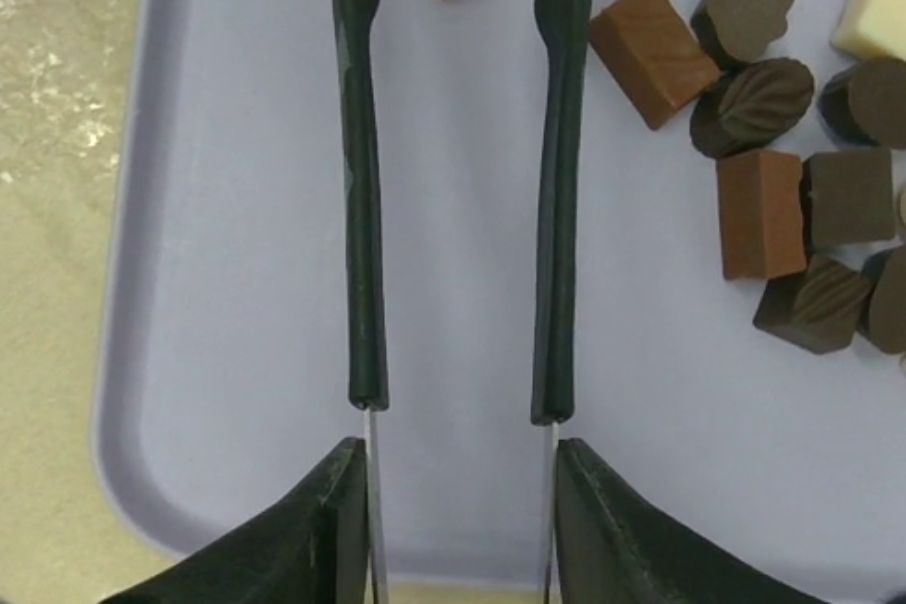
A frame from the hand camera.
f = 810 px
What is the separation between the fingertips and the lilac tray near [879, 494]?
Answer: 176 millimetres.
